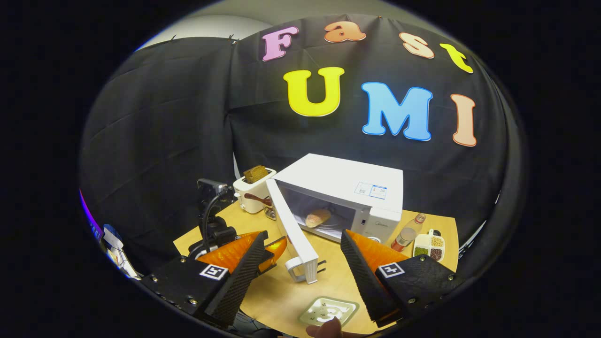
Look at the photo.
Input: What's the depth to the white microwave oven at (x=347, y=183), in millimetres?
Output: approx. 427 millimetres
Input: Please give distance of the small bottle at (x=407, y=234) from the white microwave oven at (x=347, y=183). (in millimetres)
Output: approx. 261 millimetres
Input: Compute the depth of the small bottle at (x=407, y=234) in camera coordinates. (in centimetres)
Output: approx. 31.9 centimetres
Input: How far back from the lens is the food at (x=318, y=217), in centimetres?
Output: approx. 50.5 centimetres
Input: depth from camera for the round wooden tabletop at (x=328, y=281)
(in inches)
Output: approx. 13.1 inches
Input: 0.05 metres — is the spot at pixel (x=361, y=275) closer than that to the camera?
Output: nope
